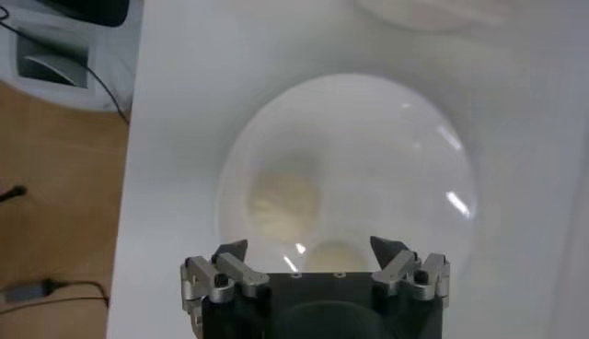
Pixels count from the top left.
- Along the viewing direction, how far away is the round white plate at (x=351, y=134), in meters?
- About 0.364 meters
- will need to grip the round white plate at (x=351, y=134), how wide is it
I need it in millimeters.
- About 301 millimeters
